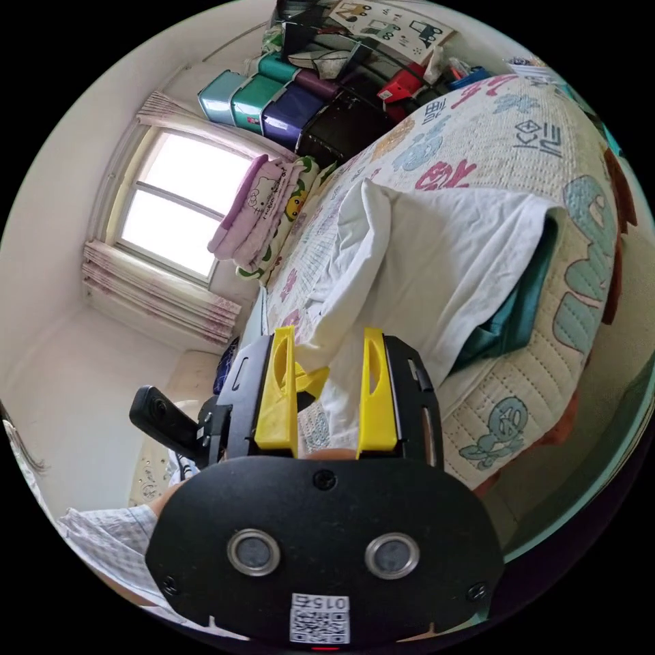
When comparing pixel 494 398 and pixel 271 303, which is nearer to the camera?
pixel 494 398

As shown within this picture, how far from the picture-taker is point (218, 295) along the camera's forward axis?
2.284 meters

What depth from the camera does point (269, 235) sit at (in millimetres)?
1401

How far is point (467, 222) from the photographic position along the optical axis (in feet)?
0.598

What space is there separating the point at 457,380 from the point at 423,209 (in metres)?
0.272

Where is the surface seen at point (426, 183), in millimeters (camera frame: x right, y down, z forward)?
(190, -279, 269)

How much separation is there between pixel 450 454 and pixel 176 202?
3.279 metres

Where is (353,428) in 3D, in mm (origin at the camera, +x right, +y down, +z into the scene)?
(37, 131, 242)

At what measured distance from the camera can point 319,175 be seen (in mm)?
1265

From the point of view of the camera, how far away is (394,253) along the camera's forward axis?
29.1cm

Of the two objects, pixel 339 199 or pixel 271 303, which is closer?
pixel 339 199

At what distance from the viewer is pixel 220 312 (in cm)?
226.8

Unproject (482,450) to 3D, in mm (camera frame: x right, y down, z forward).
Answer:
(151, 114, 127)

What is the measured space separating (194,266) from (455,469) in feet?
10.215

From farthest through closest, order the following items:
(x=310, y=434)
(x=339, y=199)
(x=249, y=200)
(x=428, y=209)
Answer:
(x=249, y=200) > (x=339, y=199) > (x=310, y=434) > (x=428, y=209)

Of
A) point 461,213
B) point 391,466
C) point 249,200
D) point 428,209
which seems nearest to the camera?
point 391,466

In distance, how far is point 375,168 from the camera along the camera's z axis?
1.650ft

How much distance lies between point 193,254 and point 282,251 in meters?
1.701

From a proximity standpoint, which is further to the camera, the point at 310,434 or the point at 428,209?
the point at 310,434

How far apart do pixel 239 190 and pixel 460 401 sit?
67.70 inches

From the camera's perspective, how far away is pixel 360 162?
67.4cm

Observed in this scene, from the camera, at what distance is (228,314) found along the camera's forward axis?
2.309 metres

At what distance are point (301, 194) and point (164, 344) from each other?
2.870 metres
